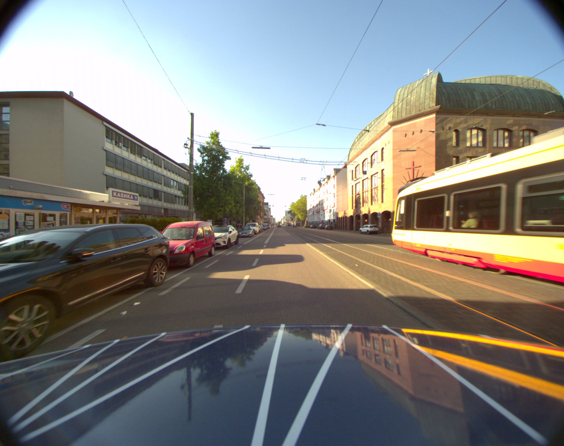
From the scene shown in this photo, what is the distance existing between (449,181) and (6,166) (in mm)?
40126

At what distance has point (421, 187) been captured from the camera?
800 centimetres

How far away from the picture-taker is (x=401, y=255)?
9512 mm

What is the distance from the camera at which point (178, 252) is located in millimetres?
7080

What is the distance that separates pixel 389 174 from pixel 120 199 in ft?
108

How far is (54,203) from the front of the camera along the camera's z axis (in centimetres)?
1109

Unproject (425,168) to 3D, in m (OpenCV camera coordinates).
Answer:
(18.74, -7.50, 26.04)

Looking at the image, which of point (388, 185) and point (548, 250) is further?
point (388, 185)

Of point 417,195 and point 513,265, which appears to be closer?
point 513,265

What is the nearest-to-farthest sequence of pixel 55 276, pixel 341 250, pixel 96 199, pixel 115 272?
pixel 55 276, pixel 115 272, pixel 341 250, pixel 96 199

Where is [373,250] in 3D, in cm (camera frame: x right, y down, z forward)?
(498, 143, 1098)

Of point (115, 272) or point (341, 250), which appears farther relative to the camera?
point (341, 250)

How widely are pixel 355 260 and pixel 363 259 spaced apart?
0.31m

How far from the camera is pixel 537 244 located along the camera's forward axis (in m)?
4.32

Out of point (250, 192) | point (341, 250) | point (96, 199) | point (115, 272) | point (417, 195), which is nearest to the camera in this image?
point (115, 272)

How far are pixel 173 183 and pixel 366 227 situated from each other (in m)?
41.2

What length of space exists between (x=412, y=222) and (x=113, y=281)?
10.8 meters

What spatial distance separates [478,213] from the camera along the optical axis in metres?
5.63

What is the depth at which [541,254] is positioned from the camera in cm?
428

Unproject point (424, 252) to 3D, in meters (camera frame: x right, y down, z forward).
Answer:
(5.55, 1.08, 7.76)

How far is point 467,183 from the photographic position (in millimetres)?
5967

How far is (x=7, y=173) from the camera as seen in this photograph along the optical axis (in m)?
22.6

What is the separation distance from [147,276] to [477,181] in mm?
9302
